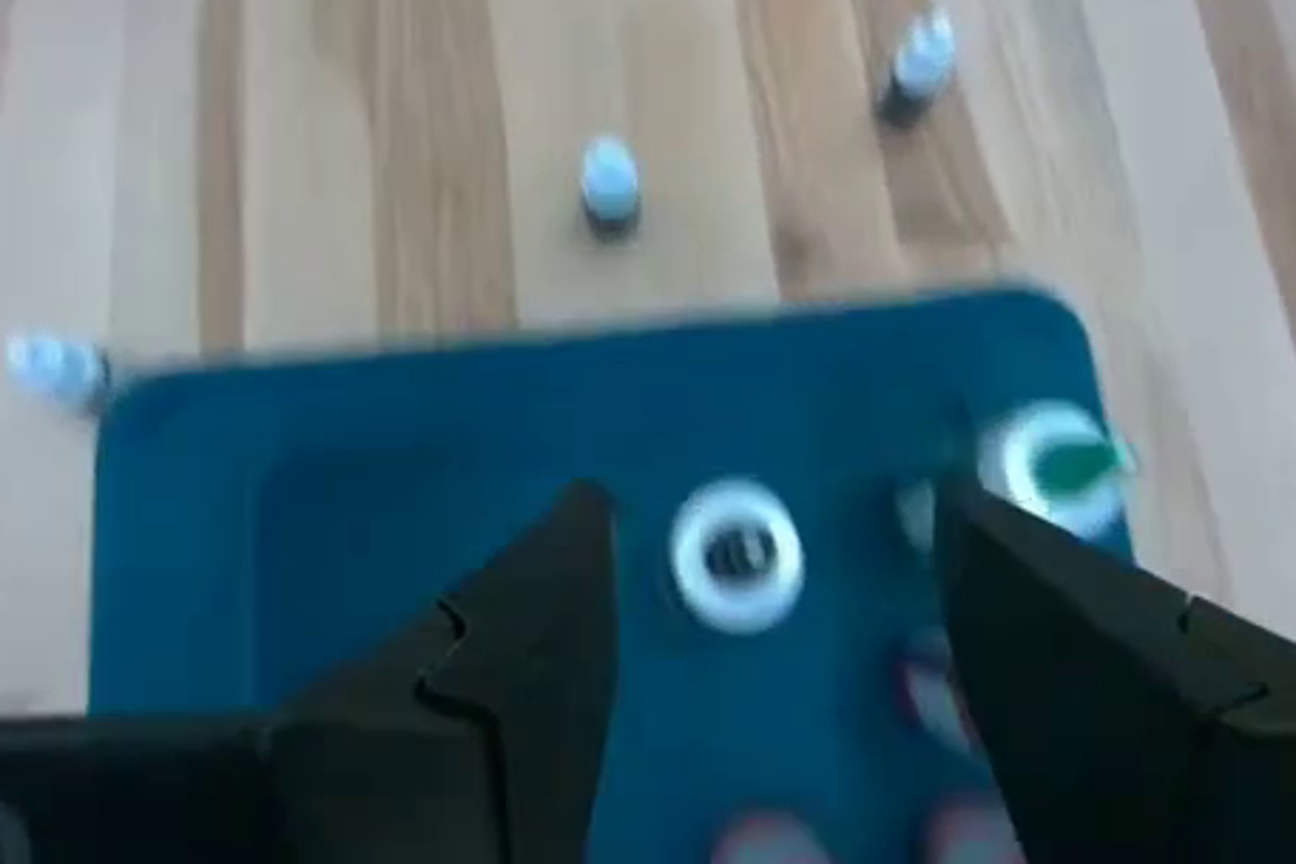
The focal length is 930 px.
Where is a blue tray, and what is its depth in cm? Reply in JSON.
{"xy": [319, 484], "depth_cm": 28.6}
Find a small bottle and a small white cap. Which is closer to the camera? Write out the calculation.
Small bottle: pixel (925, 55), depth ≈ 29.7 cm
Small white cap: pixel (58, 368), depth ≈ 25.6 cm
Comparison: 25.6 < 29.7
Closer to the camera: small white cap
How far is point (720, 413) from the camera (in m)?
0.298
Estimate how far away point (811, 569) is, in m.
0.289
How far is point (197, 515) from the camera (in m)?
0.258
